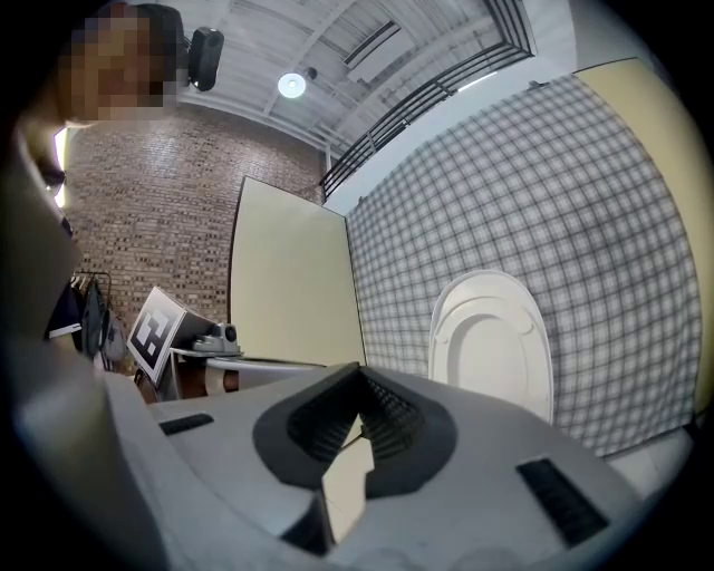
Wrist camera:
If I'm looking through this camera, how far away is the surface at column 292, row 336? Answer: 88.3 centimetres
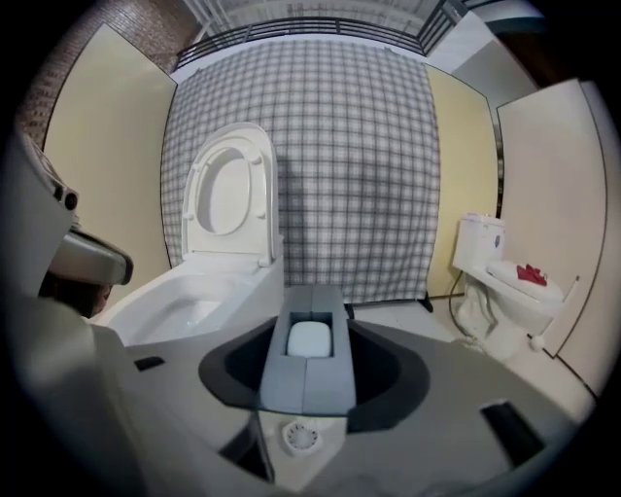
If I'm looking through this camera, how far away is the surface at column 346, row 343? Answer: 6.5 centimetres
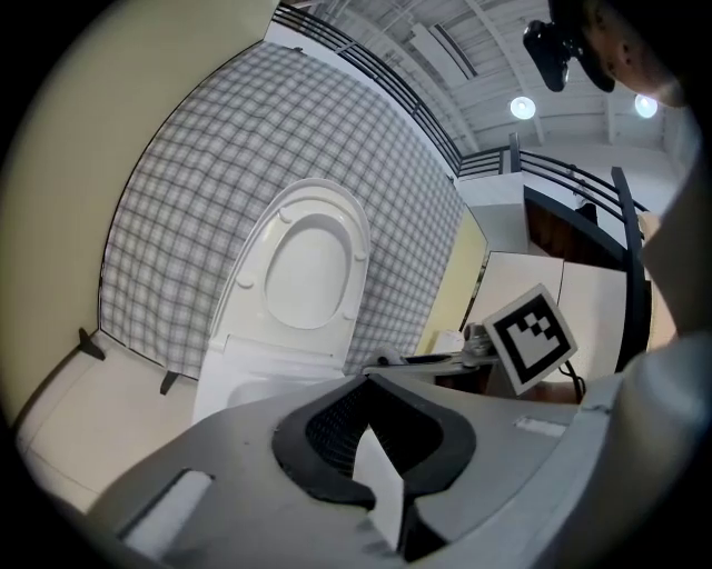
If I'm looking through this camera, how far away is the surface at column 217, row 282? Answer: 51.9 centimetres
